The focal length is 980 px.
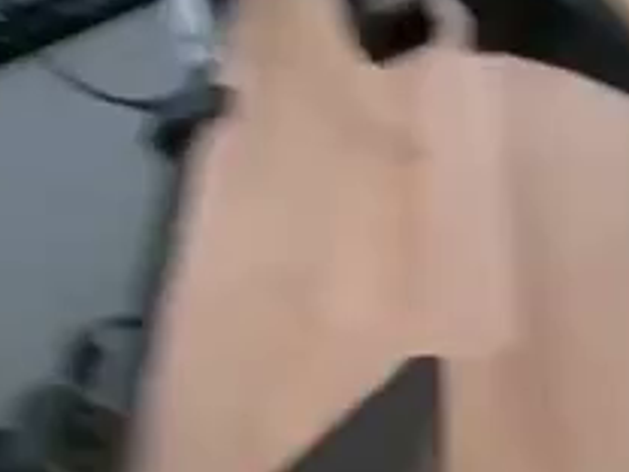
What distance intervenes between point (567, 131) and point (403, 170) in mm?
89

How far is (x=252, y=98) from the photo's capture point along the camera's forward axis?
0.63 metres

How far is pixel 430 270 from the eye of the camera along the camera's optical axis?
17.95 inches

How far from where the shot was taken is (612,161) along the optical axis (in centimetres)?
44.1

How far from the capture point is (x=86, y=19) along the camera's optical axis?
813 millimetres

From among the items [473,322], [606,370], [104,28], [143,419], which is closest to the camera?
[606,370]

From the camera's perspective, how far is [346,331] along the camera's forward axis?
459 millimetres

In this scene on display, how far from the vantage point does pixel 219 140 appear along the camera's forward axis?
61.7 cm

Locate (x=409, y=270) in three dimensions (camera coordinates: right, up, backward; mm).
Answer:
(46, -16, -463)

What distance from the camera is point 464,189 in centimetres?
48.0

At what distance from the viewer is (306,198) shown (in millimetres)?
538

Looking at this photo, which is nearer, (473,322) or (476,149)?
(473,322)

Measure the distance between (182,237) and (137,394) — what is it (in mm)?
103

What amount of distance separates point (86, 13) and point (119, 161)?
60.93 inches

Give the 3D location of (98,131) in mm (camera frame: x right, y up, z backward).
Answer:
(-505, 251, -2475)

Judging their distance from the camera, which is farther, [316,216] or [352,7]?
[316,216]

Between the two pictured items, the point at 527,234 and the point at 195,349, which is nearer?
the point at 527,234

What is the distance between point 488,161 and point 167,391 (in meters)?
0.19

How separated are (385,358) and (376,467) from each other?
36.2 centimetres

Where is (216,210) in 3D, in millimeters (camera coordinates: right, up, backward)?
(-53, 15, -571)

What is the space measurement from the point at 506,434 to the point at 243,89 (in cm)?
33.6

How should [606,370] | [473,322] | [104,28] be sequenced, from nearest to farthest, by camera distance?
1. [606,370]
2. [473,322]
3. [104,28]

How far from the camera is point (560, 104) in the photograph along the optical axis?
484mm
